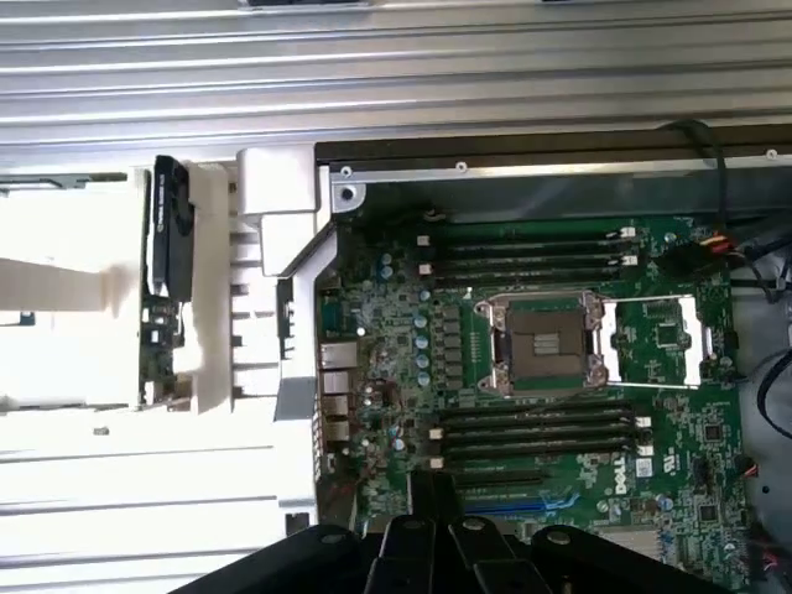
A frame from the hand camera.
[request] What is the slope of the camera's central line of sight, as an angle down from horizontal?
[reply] around 87°
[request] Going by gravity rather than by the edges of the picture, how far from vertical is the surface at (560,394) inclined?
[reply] around 89°
